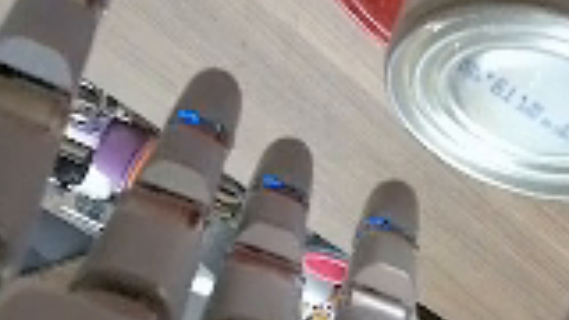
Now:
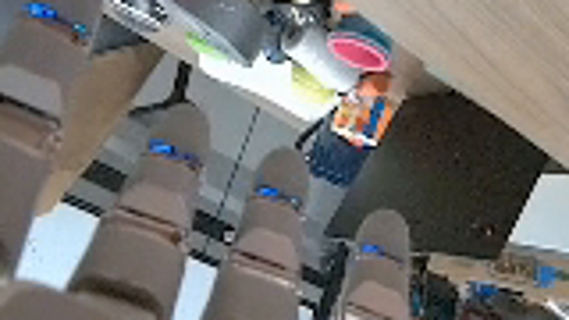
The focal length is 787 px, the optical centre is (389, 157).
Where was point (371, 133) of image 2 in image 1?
out of view
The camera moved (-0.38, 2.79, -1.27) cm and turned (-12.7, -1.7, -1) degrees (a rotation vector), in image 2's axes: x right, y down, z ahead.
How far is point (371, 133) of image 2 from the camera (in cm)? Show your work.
Same point in image 1: out of view, so can't triangulate
Estimated depth ≈ 110.6 cm
